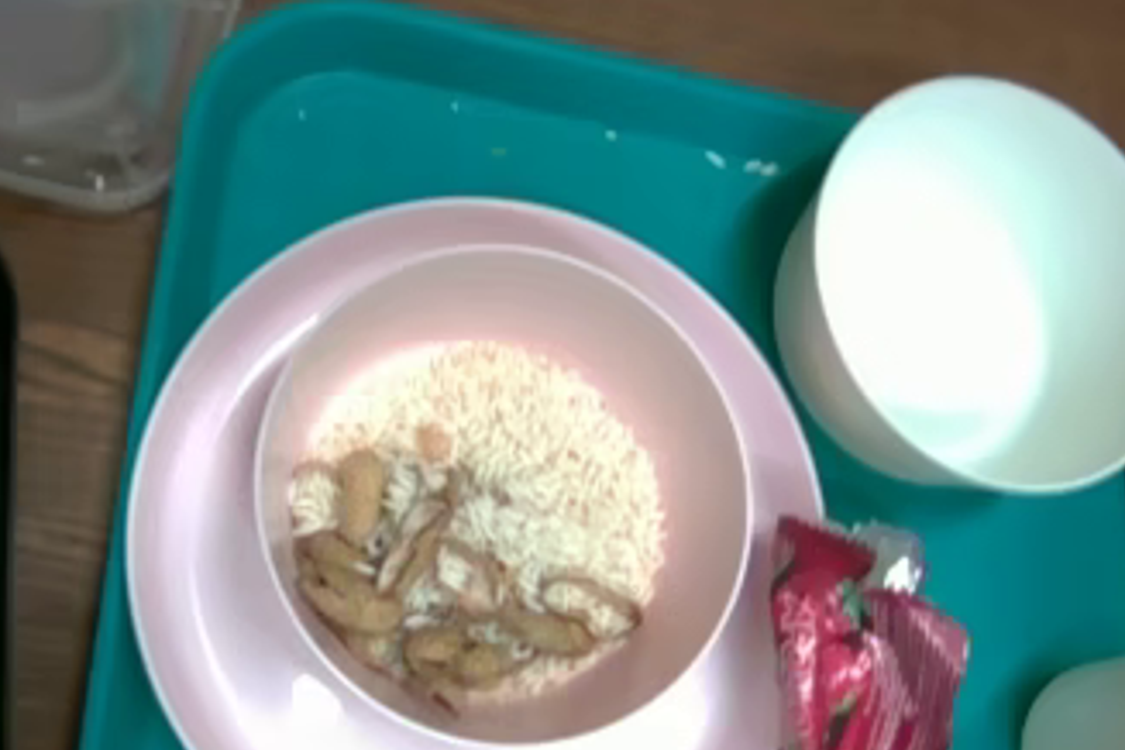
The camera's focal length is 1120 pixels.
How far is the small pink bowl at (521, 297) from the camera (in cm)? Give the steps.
Actual size ≈ 12.5 cm
Edge pixels: (504, 249), (504, 744)
Apparent size = 744 − 249 = 495 px
Distance = focal length × actual size ÷ apparent size = 1120 × 12.5 ÷ 495 = 28.3 cm
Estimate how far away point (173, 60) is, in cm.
28.7
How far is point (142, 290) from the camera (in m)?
0.303
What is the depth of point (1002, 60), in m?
0.382
